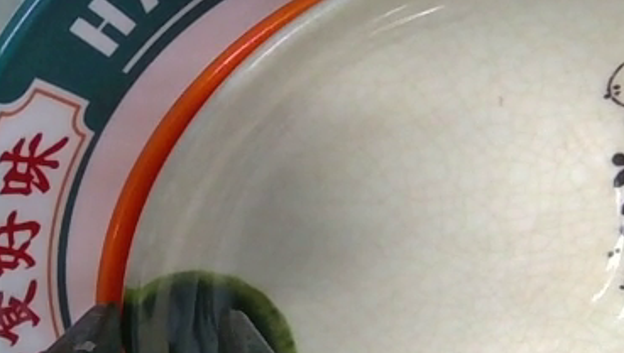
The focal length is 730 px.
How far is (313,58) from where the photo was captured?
0.15 meters

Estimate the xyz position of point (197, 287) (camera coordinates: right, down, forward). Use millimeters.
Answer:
(-26, 25, 159)

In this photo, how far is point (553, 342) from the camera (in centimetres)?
19.7

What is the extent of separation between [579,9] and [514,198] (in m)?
0.04

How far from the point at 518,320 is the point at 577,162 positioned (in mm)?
43

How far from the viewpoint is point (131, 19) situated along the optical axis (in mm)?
136

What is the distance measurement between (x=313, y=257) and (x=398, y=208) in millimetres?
23

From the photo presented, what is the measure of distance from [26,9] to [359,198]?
0.08m

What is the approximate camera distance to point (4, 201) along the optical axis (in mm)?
138

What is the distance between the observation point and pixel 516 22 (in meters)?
0.16

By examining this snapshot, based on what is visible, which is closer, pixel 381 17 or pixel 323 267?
pixel 381 17

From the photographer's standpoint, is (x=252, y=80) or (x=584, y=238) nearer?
(x=252, y=80)

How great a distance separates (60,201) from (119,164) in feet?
0.05

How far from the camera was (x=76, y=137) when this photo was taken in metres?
0.14

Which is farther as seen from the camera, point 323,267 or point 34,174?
point 323,267

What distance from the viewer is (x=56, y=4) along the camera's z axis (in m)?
0.12

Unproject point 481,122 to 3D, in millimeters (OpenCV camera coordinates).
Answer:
(36, -12, 171)

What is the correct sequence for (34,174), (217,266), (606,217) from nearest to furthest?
(34,174) → (217,266) → (606,217)

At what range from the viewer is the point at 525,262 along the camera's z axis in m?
0.19

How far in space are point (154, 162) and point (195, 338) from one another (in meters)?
0.04

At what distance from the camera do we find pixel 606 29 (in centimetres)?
16.3

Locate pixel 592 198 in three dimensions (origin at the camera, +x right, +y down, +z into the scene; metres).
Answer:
(0.066, 0.006, 0.186)

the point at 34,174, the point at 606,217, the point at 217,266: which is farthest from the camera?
the point at 606,217
